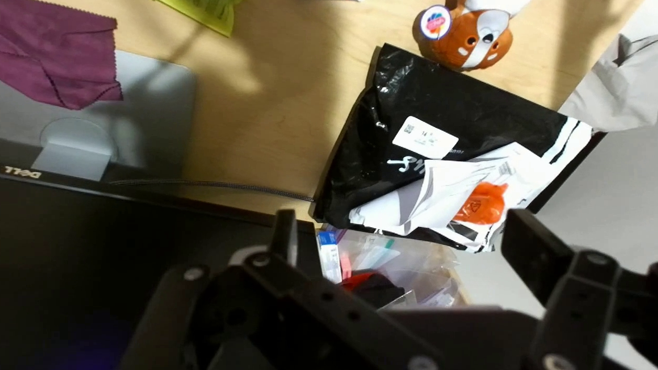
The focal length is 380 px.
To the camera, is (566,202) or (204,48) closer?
(204,48)

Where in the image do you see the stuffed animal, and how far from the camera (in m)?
(472, 41), 0.455 m

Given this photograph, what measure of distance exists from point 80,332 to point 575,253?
30.7cm

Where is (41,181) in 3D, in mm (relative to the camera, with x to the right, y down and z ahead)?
(-249, -3, 334)

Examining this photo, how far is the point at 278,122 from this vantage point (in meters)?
0.522

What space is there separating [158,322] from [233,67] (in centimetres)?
42.5

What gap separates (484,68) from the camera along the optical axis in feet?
1.629

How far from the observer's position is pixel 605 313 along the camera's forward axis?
0.283ft

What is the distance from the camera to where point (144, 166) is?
522 mm

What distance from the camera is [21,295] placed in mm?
274

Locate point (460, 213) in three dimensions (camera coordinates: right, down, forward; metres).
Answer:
(0.228, 0.050, 0.665)

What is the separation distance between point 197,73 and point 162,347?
17.20 inches

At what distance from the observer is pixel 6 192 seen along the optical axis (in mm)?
320

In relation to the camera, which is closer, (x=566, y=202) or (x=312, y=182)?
(x=312, y=182)

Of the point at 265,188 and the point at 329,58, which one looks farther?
the point at 265,188

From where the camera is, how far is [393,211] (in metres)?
0.612

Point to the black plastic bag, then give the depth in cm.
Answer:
[453,101], 52.5 cm

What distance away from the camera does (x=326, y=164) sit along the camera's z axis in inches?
22.79

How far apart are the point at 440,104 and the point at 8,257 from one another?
485mm
